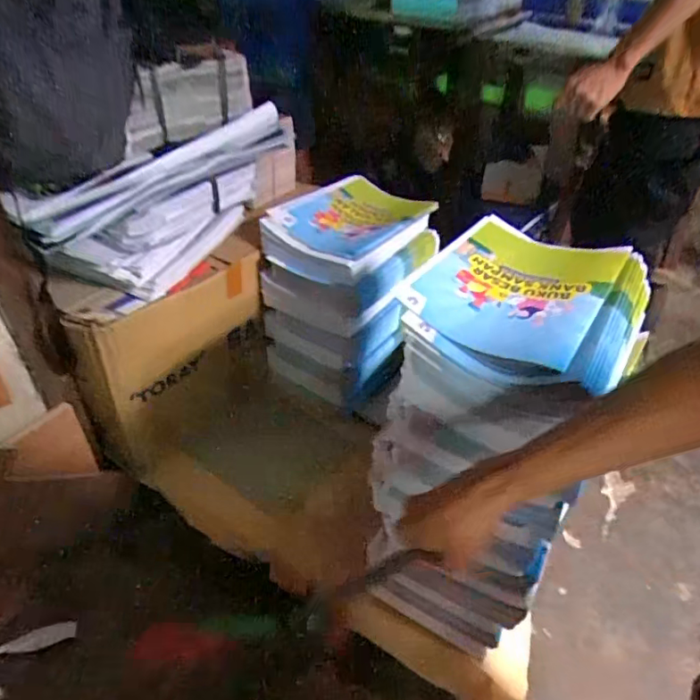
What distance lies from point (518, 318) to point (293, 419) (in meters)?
0.740

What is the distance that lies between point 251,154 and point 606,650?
1189 millimetres

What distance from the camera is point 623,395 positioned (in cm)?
41.7

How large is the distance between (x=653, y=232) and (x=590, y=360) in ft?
3.096

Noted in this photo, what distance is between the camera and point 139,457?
1.107m

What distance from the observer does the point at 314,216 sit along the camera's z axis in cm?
117.7

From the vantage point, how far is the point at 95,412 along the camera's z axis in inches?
40.64

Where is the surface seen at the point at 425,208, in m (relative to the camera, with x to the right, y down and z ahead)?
(0.177, -0.332, 1.248)

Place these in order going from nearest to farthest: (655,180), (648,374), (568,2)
1. (648,374)
2. (655,180)
3. (568,2)

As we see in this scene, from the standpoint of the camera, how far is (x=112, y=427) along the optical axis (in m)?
1.061

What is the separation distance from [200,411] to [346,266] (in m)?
0.453

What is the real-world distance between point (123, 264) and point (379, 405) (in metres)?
0.687

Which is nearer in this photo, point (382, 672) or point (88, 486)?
point (382, 672)

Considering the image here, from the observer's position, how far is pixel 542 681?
3.221ft

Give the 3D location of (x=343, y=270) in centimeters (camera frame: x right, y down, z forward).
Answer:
(-1.3, -15.9, 107.1)

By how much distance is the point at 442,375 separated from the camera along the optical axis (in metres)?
0.610

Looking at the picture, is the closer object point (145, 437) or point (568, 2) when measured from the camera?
point (145, 437)

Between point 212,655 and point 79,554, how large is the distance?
0.348 metres

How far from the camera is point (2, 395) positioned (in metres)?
0.942

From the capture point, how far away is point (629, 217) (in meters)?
1.268

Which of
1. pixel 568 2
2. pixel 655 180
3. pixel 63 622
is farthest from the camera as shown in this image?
pixel 568 2

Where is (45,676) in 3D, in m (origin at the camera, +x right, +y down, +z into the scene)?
(-0.545, 0.585, 0.954)
